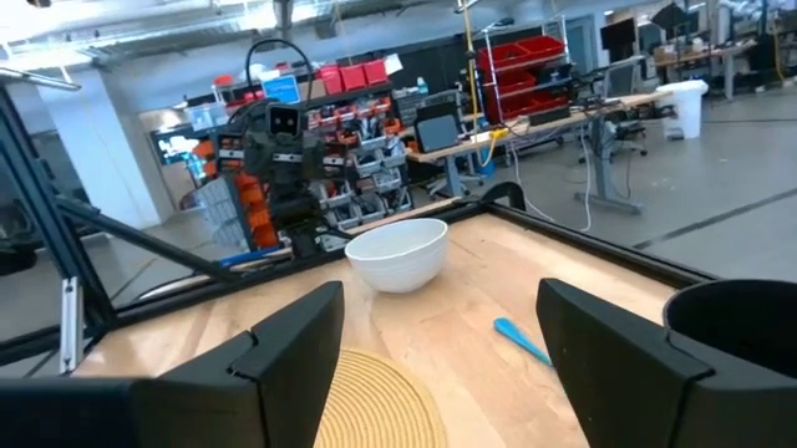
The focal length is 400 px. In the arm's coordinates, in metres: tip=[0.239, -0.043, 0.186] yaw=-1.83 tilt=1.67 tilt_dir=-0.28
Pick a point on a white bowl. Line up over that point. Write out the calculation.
White bowl: pixel (411, 254)
Where the gripper would land: below the picture
Error right in the picture ≈ -0.027 m
Error up in the picture ≈ 0.381 m
Picture right, in the arm's axes = (cos(yaw), sin(yaw)) = (cos(-1.83), sin(-1.83)) = (-0.256, -0.967)
Picture up, in the arm's axes = (-sin(yaw), cos(yaw)) = (0.967, -0.256)
Move = error right × picture right + error up × picture up = -0.027 × (-0.256, -0.967) + 0.381 × (0.967, -0.256) = (0.375, -0.071) m
Goal = tip + move = (0.239, -0.043) + (0.375, -0.071) = (0.614, -0.114) m
Length of the move = √(0.375² + (-0.071)²) = 0.382 m
Already lined up (within 0.02 m)? 0.382 ≥ 0.02, so no
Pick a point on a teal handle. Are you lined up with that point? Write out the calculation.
Teal handle: pixel (504, 327)
Where the gripper would land: below the picture
Error right in the picture ≈ 0.054 m
Error up in the picture ≈ 0.279 m
Picture right, in the arm's axes = (cos(yaw), sin(yaw)) = (cos(-1.83), sin(-1.83)) = (-0.256, -0.967)
Picture up, in the arm's axes = (-sin(yaw), cos(yaw)) = (0.967, -0.256)
Move = error right × picture right + error up × picture up = 0.054 × (-0.256, -0.967) + 0.279 × (0.967, -0.256) = (0.256, -0.124) m
Goal = tip + move = (0.239, -0.043) + (0.256, -0.124) = (0.495, -0.167) m
Length of the move = √(0.256² + (-0.124)²) = 0.284 m
Lined up (within 0.02 m)? 0.284 ≥ 0.02, so no
